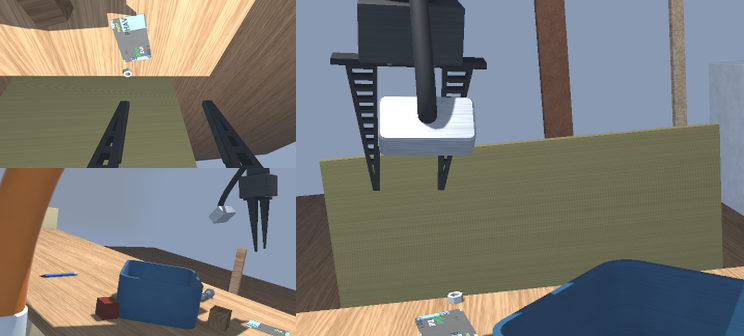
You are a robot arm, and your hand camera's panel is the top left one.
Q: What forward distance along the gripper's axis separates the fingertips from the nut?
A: 18.2 cm.
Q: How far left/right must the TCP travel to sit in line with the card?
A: Left by 4.1 cm.
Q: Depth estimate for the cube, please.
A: 17.2 cm.
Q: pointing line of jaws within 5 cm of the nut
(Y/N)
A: N.
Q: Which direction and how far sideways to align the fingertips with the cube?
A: Left by 12.8 cm.
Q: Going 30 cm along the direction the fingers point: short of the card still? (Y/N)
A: N.
